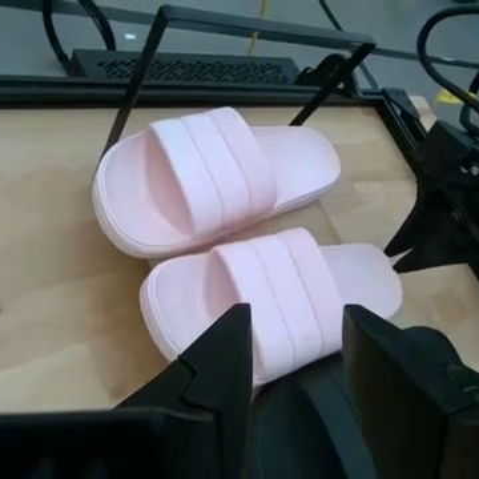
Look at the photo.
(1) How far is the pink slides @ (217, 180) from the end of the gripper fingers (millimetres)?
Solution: From the end effector fingertips to the pink slides @ (217, 180) it is 212 millimetres.
